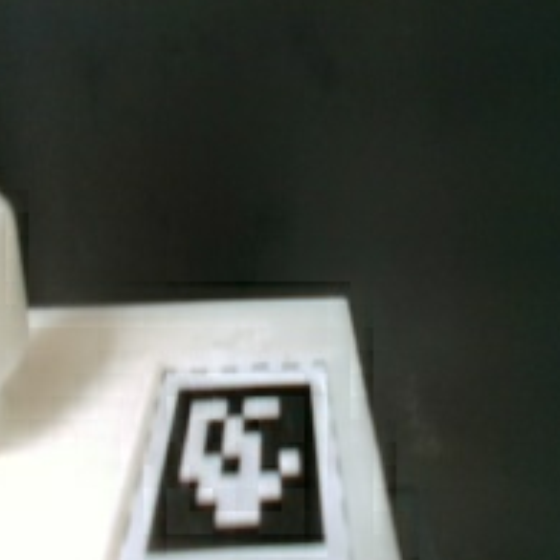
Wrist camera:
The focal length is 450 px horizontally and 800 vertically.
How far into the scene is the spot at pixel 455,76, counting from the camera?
About 13.5 cm.
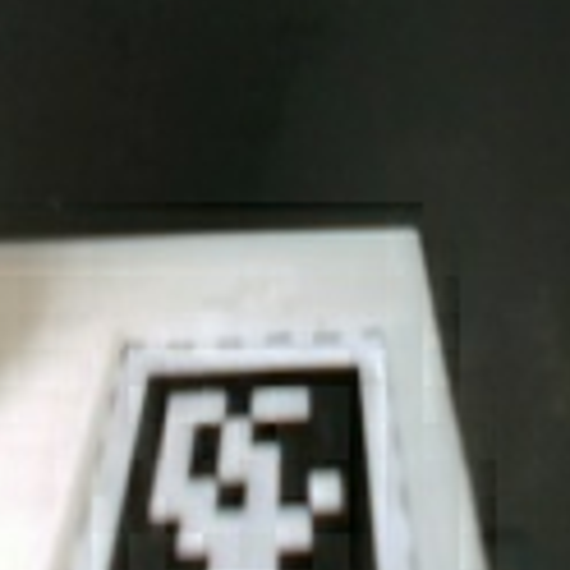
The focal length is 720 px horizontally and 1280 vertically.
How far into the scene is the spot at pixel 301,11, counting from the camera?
About 13.0 cm.
